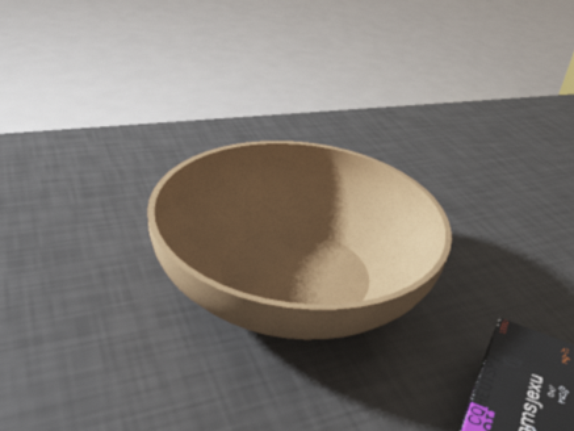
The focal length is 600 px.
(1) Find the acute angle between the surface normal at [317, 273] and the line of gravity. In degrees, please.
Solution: roughly 0 deg
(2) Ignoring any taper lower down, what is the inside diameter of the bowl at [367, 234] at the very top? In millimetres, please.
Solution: roughly 186 millimetres
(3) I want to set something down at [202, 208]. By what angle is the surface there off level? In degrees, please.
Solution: roughly 46 deg
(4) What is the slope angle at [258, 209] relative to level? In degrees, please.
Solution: roughly 34 deg
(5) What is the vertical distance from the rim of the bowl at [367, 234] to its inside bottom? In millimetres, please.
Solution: roughly 52 millimetres
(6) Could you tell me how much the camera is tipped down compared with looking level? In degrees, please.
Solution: roughly 33 deg
